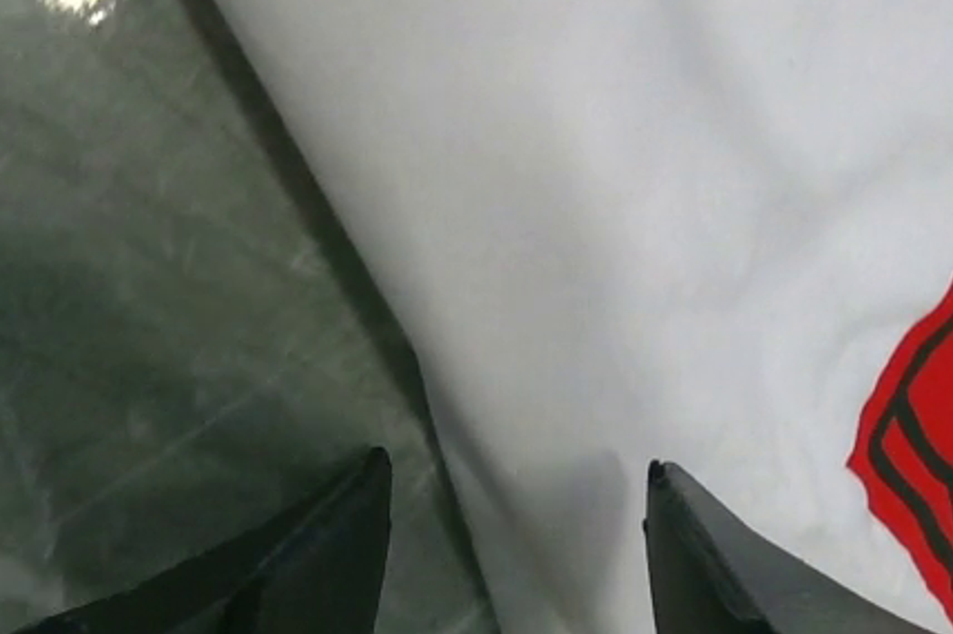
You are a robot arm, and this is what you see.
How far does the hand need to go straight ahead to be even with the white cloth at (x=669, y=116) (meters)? 0.064
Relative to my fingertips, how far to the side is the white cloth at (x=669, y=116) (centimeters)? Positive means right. 2.8
